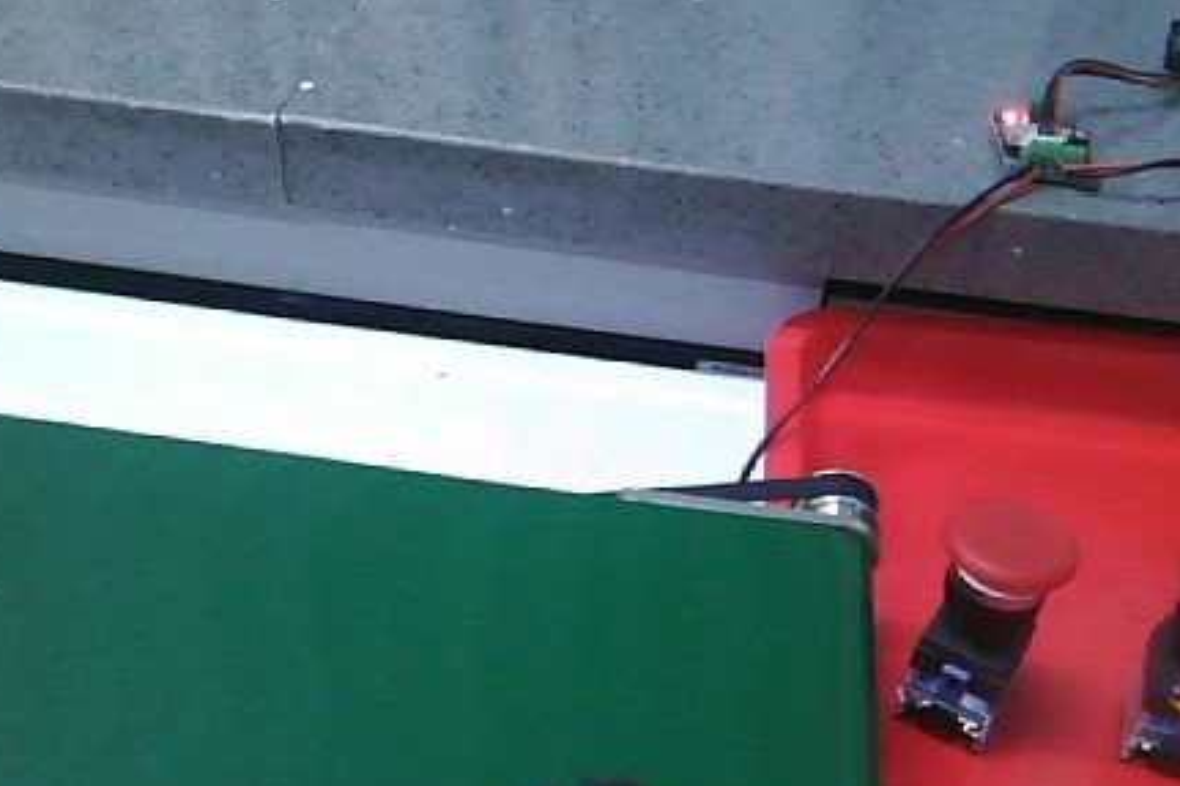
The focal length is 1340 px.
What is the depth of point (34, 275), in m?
0.60
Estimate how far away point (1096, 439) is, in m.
0.55
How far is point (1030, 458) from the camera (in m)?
0.54
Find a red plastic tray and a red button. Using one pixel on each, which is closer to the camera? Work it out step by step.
Red plastic tray: at (1153, 436), depth: about 54.4 cm
Red button: at (1006, 543), depth: about 38.8 cm
Depths: 38.8 < 54.4
Answer: red button
